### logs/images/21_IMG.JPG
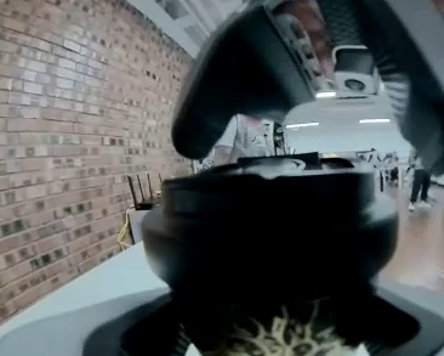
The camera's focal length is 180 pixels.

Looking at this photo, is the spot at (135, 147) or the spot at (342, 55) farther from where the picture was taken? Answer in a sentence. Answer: The spot at (135, 147) is farther.
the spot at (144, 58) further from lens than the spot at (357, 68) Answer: yep
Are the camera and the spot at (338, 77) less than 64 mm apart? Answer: nope
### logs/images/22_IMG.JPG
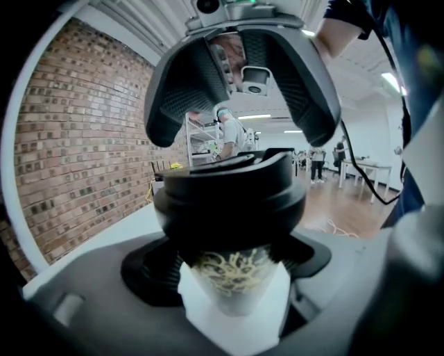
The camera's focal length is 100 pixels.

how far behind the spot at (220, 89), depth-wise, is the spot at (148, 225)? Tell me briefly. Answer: Around 186 mm, I think.
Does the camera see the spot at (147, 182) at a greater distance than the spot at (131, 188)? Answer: yep
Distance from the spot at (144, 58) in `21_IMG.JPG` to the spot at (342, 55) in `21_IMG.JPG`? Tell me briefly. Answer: Looks like 1733 mm.
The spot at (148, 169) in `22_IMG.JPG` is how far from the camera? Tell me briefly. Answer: Approximately 1024 mm.
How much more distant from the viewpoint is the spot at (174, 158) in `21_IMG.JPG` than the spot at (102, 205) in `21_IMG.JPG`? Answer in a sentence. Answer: I'd say 695 mm.
